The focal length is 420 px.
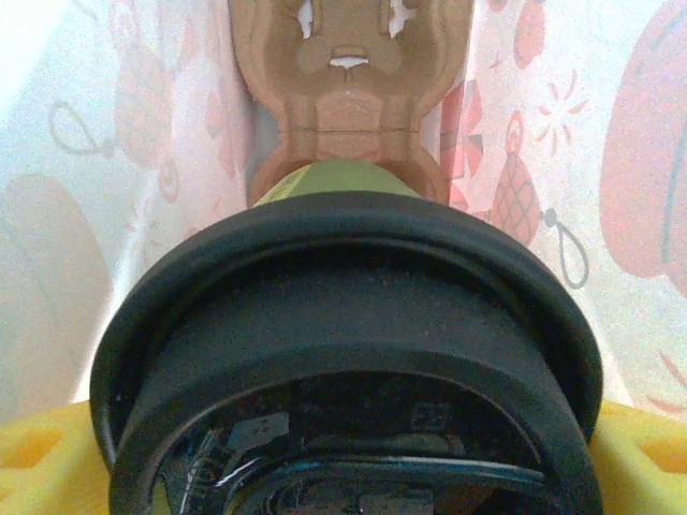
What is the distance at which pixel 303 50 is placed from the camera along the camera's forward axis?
0.735 feet

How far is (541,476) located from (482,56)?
0.16 m

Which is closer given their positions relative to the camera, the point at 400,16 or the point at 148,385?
the point at 148,385

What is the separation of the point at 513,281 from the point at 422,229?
0.70 inches

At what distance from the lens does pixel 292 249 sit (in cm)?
6.3

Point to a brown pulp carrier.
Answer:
[349,75]

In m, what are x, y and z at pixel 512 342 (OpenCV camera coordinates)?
(0.025, 0.013, 0.062)

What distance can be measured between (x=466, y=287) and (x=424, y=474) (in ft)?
0.10

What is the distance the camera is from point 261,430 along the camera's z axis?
63mm

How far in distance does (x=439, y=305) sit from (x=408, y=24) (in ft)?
0.66

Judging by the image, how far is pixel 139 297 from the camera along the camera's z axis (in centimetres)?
6.4

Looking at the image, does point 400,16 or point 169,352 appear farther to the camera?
point 400,16

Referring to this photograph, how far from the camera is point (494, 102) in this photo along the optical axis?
165mm

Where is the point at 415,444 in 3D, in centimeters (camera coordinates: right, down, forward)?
(1.1, 2.9, 6.4)

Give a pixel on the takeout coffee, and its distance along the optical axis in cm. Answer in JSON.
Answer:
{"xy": [344, 311], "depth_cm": 5.6}

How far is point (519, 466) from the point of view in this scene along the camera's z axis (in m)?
0.07

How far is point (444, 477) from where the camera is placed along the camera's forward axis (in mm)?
64

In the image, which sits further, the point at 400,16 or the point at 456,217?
the point at 400,16

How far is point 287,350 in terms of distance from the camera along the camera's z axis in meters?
0.05
